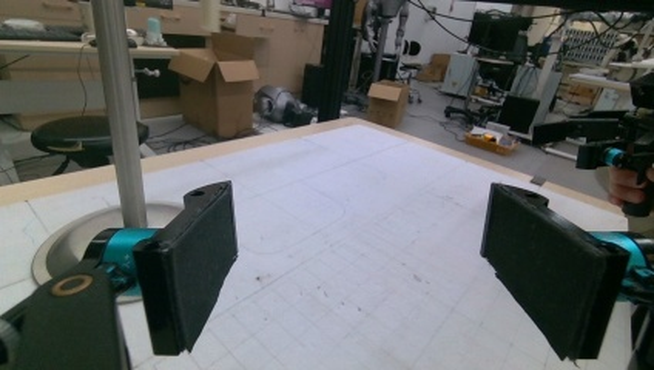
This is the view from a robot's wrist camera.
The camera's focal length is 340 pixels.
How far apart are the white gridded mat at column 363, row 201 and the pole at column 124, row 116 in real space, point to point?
approximately 0.9 feet
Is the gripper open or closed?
The gripper is open, with its two black fingers spread apart.
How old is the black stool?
Can't tell from the photo.
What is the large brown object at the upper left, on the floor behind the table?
It is a cardboard box.
